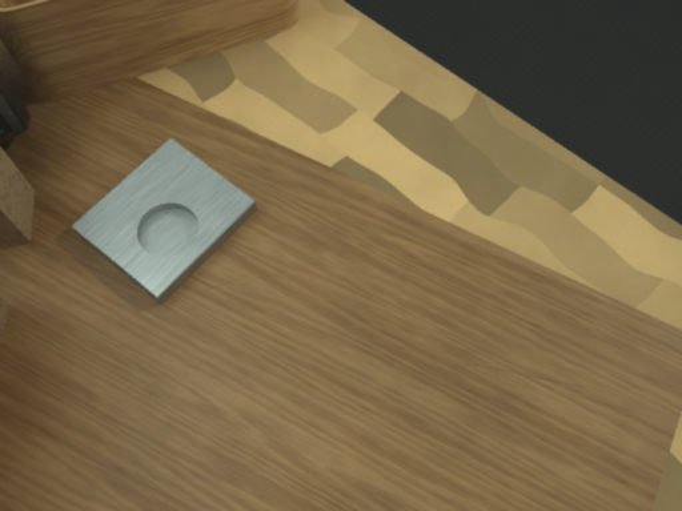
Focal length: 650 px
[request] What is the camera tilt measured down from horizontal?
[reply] 65 deg
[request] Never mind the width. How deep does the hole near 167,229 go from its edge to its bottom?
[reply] 0.5 cm
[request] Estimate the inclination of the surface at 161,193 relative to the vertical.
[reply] 90 deg
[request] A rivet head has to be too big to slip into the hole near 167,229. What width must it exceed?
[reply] 2.6 cm
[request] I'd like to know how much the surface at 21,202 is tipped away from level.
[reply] 90 deg
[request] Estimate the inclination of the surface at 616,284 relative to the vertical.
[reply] 90 deg
